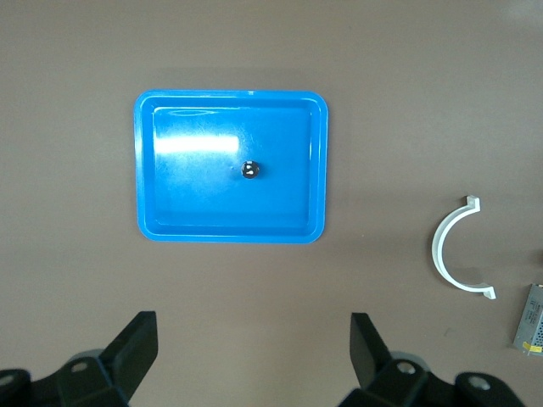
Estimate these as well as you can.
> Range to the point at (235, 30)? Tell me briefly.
Close to 56.9 cm.
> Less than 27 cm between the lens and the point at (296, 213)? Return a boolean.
false
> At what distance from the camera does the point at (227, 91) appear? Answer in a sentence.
I'd estimate 55.5 cm.
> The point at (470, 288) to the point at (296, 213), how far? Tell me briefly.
35.2 cm or so.
